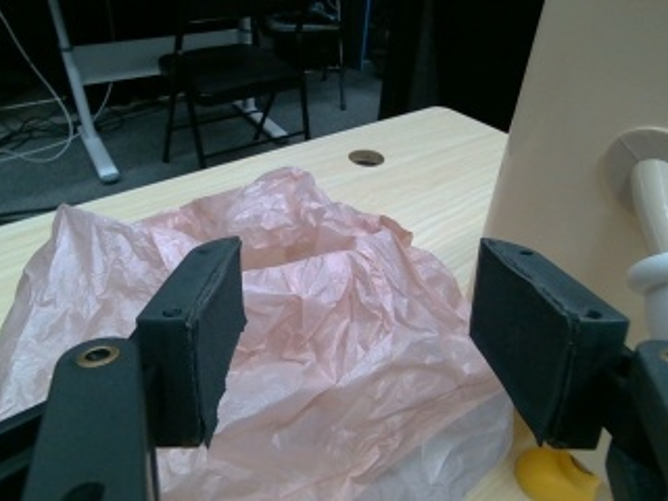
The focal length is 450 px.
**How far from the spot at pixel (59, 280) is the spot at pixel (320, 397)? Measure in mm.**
110 mm

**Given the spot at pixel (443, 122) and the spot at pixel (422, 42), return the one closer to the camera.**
the spot at pixel (443, 122)

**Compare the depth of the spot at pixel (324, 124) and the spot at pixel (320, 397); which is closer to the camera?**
the spot at pixel (320, 397)

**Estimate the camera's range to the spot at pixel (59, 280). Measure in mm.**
172 mm

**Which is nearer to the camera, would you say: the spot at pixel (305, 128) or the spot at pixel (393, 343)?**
the spot at pixel (393, 343)

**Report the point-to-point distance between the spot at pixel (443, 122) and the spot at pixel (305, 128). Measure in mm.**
1037 mm

